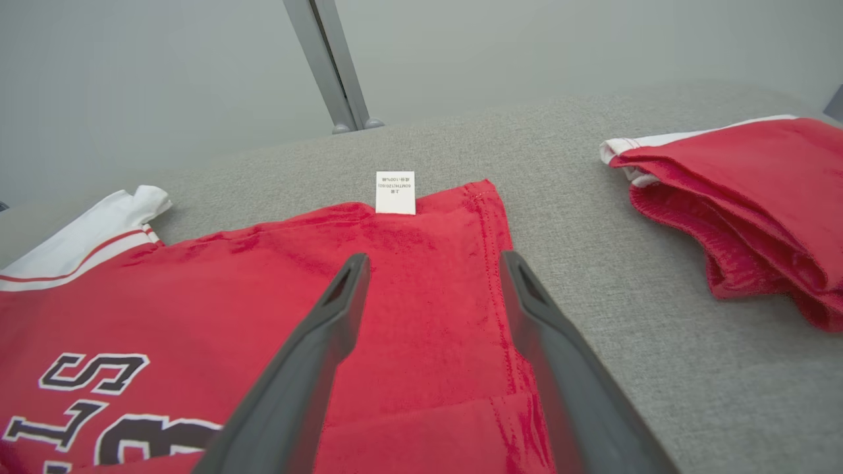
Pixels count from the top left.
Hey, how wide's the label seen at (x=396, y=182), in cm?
2.5 centimetres

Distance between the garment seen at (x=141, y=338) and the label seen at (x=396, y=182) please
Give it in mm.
182 millimetres

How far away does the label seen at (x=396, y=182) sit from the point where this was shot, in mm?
217 millimetres

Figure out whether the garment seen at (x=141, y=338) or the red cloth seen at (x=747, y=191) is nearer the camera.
the red cloth

